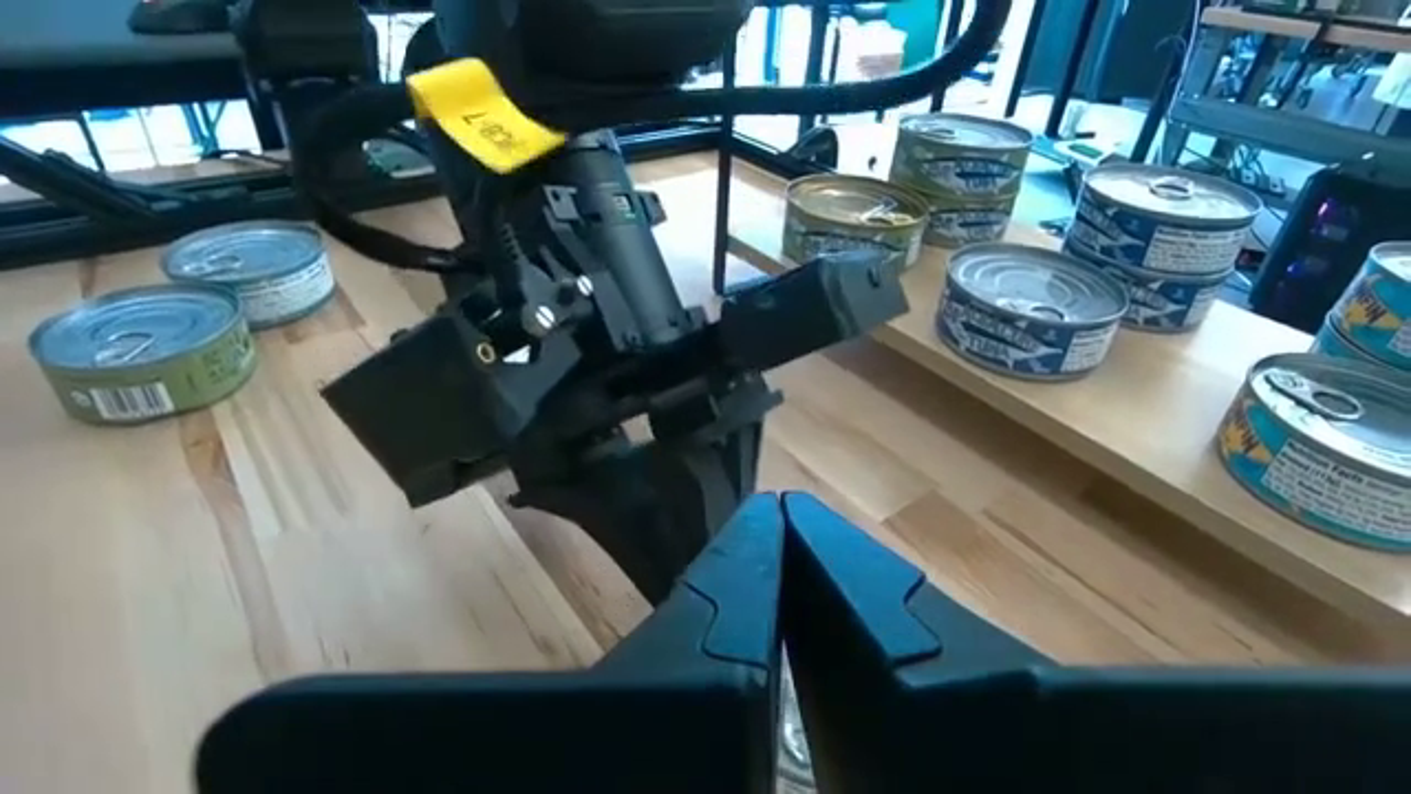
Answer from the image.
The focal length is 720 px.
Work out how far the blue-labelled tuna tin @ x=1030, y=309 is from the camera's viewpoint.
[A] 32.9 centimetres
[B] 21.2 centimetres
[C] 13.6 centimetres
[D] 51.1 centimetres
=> A
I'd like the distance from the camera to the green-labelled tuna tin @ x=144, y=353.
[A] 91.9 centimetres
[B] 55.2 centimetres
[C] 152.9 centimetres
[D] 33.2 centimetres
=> D
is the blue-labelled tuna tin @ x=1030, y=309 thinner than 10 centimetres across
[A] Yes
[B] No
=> A
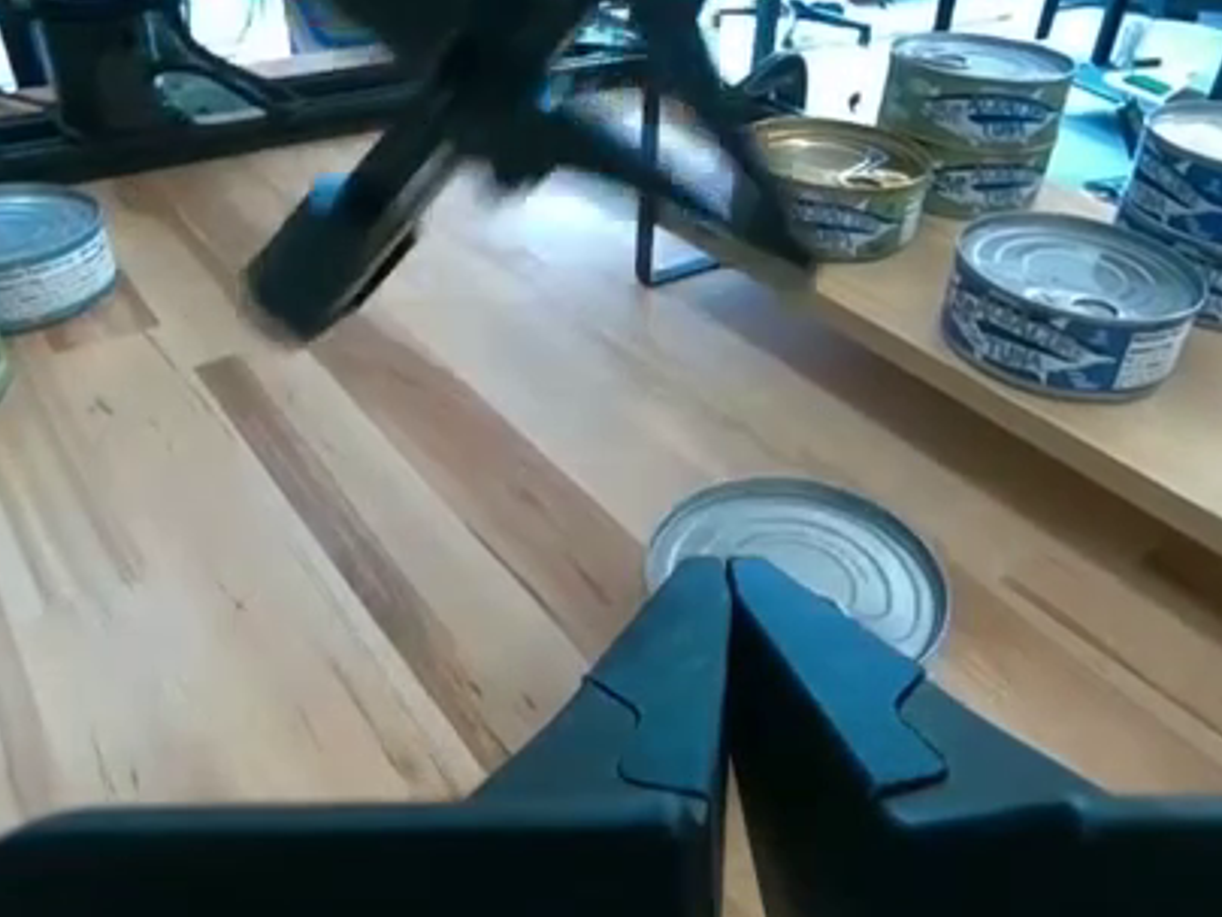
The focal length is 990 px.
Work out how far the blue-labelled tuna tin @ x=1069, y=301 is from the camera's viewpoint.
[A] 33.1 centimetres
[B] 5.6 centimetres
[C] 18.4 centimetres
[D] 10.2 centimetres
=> A
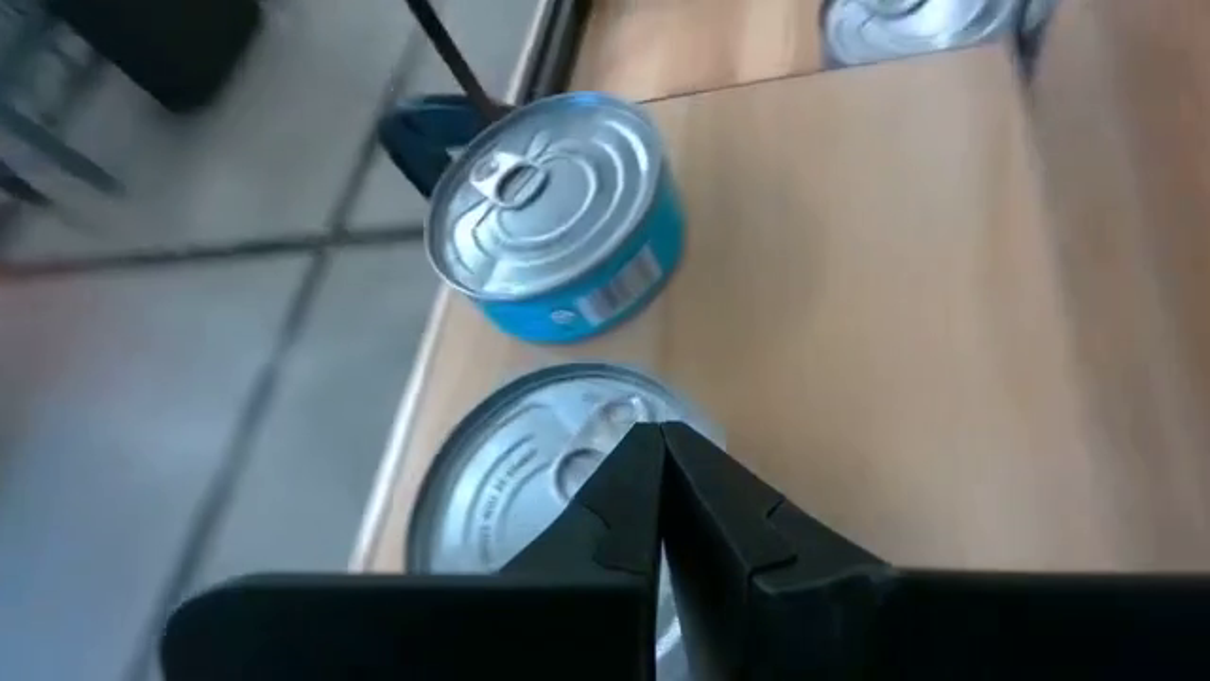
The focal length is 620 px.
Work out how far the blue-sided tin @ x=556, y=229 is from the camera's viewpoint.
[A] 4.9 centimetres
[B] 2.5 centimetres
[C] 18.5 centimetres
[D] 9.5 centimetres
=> C
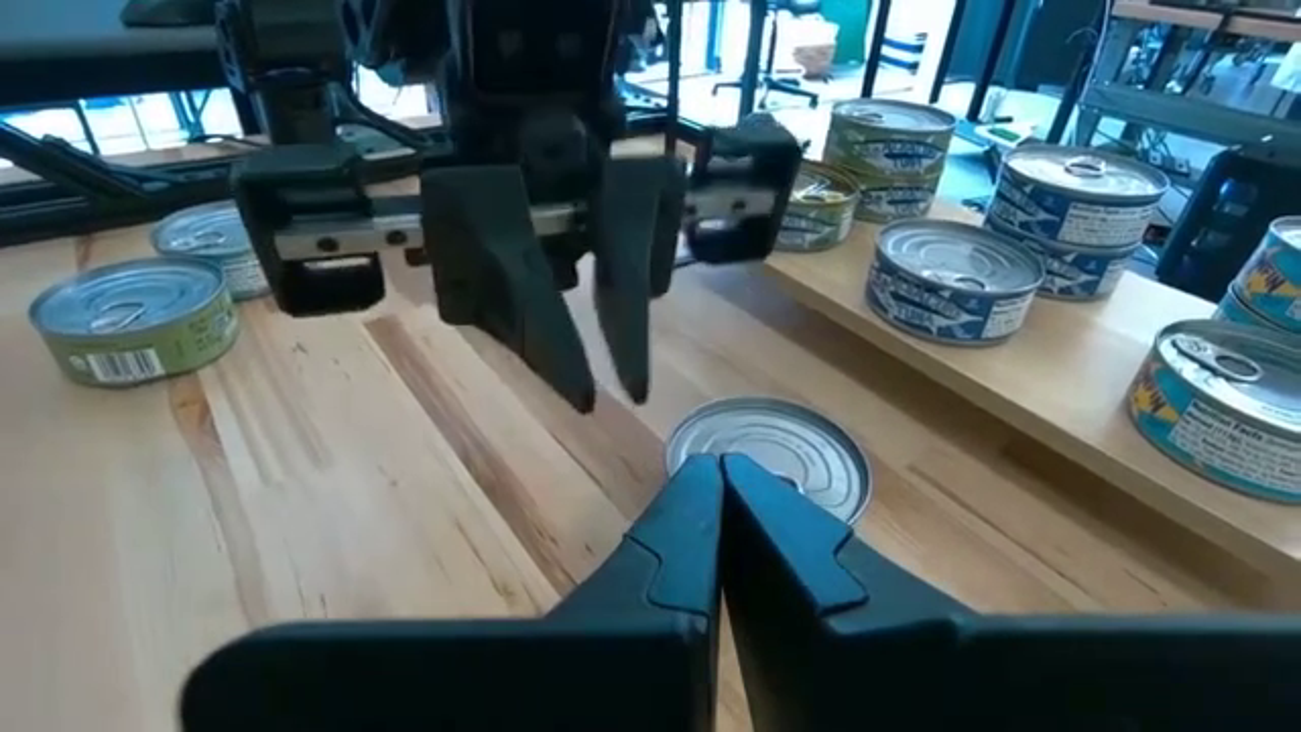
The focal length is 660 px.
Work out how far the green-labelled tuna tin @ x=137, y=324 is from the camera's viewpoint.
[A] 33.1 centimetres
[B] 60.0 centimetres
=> A
